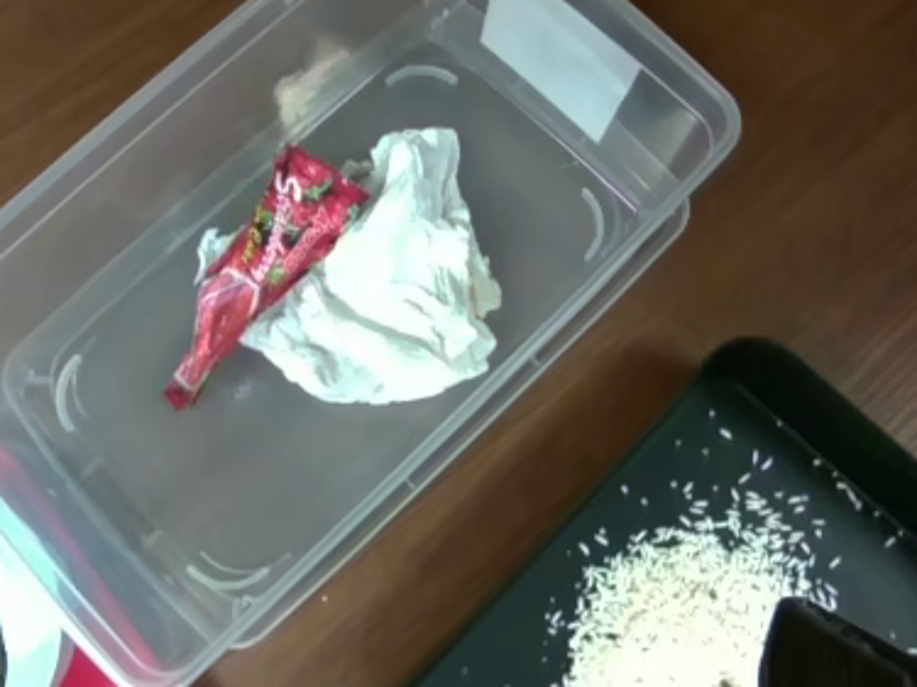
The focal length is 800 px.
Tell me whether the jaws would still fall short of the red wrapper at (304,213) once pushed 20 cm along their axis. Yes
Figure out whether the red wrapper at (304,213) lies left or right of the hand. Left
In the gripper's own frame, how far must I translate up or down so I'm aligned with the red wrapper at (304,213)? 3.0 cm down
